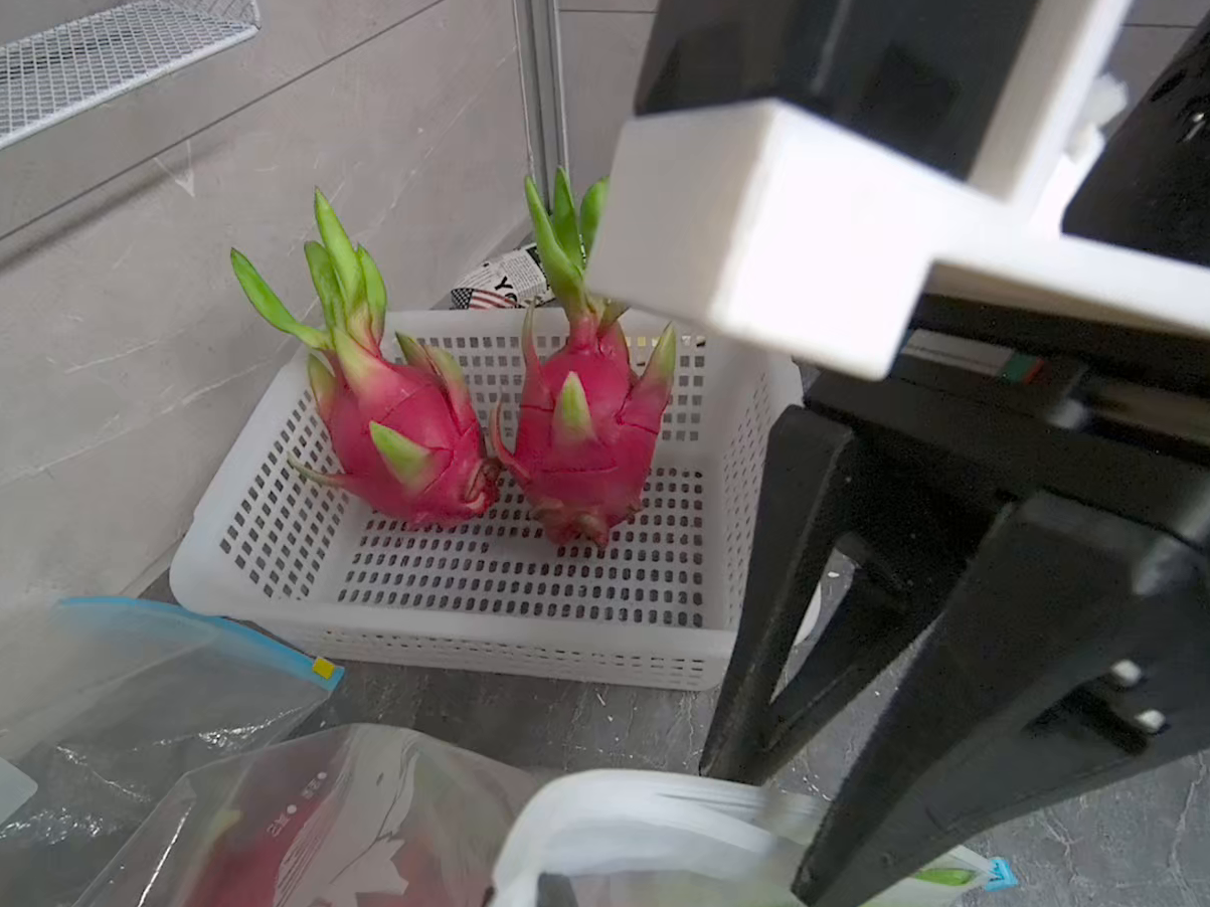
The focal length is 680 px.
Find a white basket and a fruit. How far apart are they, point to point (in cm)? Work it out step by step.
White basket: at (653, 588), depth ~ 45.4 cm
Fruit: at (398, 412), depth ~ 44.1 cm
Gap in the image plane ~ 20.0 cm
Depth gap = 45.4 - 44.1 = 1.3 cm
Total distance = sqrt(gap in the image plane**2 + depth gap**2) = sqrt(20.0**2 + 1.3**2) = 20.0 cm
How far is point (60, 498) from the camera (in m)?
0.487
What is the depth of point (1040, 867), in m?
0.334
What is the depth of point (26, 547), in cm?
47.7
